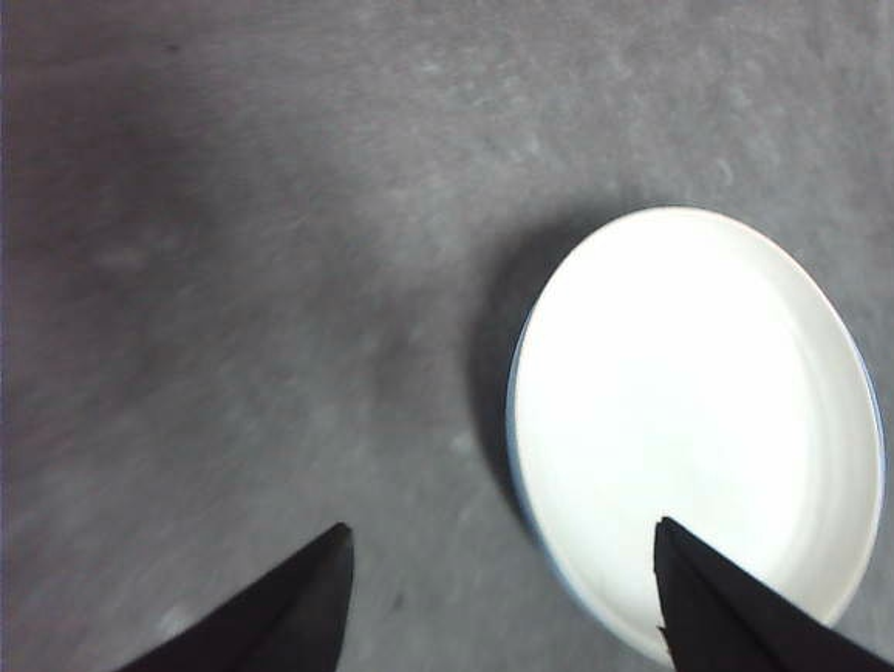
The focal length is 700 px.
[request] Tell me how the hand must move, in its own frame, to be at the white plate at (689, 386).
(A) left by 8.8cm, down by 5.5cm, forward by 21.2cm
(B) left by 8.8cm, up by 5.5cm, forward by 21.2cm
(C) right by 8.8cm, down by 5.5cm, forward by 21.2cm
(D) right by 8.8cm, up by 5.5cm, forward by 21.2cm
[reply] C
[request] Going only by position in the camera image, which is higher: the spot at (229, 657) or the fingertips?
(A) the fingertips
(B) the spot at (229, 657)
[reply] A
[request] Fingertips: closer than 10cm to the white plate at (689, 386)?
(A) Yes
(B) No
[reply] B
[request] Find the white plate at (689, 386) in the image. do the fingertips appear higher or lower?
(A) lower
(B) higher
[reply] A
